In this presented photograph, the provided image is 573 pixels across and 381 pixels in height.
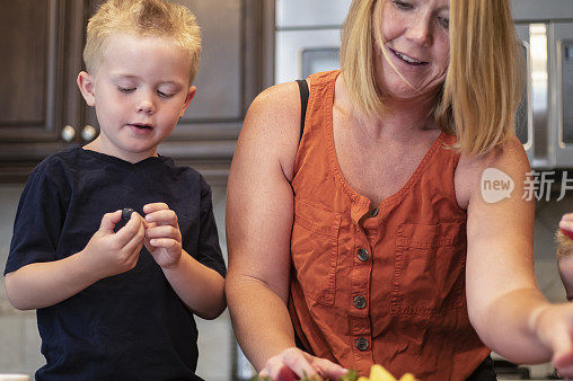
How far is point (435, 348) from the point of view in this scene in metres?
1.30

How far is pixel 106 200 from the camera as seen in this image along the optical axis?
1.27 meters

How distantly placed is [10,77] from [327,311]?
1.64 metres

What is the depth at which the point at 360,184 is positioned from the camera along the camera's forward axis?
1328mm

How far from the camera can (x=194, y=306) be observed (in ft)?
4.12

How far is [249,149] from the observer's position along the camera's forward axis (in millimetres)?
1335

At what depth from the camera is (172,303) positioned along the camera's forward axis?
4.15ft

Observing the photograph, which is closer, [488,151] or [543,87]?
[488,151]

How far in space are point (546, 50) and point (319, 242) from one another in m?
1.32

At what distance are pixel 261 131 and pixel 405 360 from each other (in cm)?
39

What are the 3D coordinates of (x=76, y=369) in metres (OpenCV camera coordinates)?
(-0.28, 0.24, 1.20)

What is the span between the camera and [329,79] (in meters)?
1.39

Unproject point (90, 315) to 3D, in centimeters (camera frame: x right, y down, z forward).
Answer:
(-27, 17, 122)

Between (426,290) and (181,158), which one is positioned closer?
(426,290)

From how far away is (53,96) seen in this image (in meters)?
2.56

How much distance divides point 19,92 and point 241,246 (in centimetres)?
150

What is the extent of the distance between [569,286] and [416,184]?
1.44 ft

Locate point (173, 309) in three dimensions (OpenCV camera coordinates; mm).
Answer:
(-159, 167, 1266)

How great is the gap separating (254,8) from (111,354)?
4.99 feet

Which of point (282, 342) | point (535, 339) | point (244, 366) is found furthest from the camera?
point (244, 366)

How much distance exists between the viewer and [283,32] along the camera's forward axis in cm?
244

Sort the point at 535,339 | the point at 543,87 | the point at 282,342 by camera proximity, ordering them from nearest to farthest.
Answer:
the point at 535,339
the point at 282,342
the point at 543,87

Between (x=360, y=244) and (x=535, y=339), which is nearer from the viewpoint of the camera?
(x=535, y=339)
